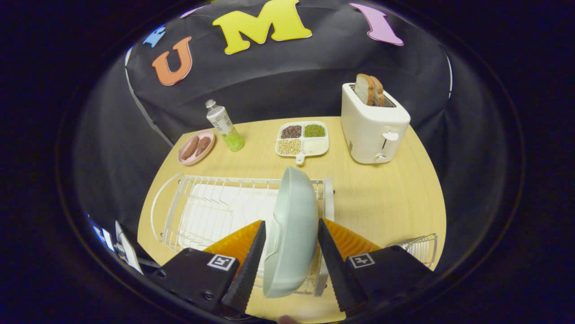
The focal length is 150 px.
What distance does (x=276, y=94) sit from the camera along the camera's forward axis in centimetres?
53.2

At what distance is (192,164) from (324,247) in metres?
0.590

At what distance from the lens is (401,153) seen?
356 millimetres

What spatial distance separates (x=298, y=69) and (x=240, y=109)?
34.1cm

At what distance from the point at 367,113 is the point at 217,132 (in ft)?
2.028

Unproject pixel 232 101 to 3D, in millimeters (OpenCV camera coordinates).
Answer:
(-276, -341, 567)

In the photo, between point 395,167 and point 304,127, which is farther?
point 304,127

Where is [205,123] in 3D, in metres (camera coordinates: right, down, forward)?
(-0.484, -0.273, 0.671)

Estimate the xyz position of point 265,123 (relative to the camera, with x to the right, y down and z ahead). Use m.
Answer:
(-0.109, -0.202, 0.570)

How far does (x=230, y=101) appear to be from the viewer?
57.0 cm

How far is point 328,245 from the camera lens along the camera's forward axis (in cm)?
10.2

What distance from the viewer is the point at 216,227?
30.7cm

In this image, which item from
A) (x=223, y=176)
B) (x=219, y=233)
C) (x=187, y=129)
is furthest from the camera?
(x=187, y=129)

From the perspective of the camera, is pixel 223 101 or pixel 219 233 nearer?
pixel 219 233

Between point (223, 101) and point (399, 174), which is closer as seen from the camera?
point (399, 174)

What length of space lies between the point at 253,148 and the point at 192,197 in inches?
11.28

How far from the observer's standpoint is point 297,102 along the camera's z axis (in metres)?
0.562

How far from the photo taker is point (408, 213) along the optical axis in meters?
0.242

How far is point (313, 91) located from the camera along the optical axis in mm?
505

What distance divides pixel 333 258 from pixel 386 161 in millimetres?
342

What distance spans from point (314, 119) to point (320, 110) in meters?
0.102

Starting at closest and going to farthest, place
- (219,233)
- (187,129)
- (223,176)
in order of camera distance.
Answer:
1. (219,233)
2. (223,176)
3. (187,129)

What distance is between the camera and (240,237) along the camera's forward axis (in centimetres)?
10.6
